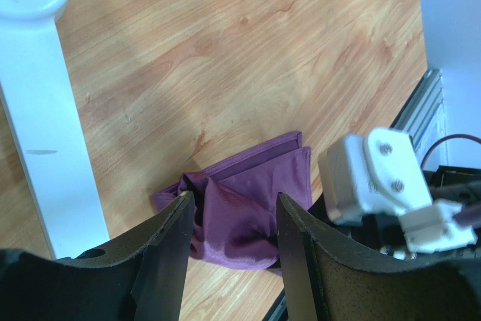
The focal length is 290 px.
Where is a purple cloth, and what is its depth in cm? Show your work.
Pixel: (237, 187)
Opposite edges: (225, 160), (267, 267)
Size in pixels = √((267 - 225)² + (267 - 160)²) = 115 px
Real size ≈ 10.3 cm
Distance from the camera = focal length · real size / size in pixels = 290 · 10.3 / 115 = 26.0 cm
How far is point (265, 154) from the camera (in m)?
0.280
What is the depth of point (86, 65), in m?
0.170
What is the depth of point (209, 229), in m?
0.224
